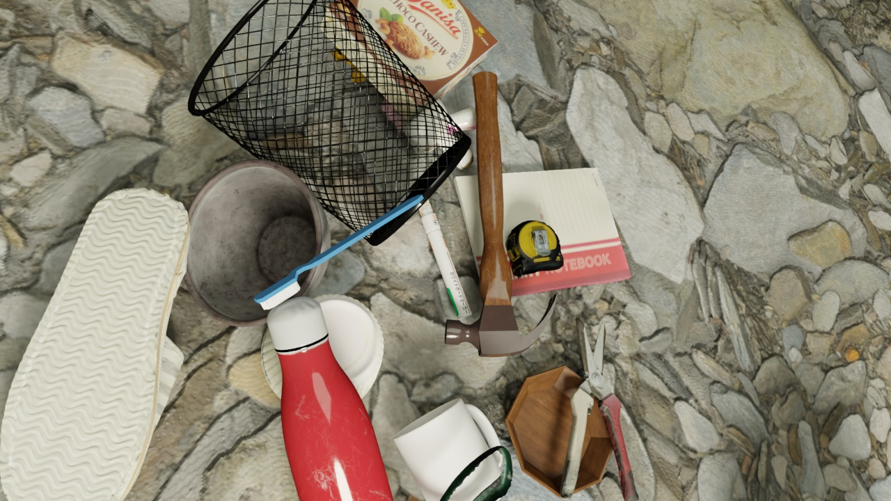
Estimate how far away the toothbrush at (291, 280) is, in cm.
52.5
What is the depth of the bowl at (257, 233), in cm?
57.8
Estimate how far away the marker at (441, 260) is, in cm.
69.5
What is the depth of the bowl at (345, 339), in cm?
59.0
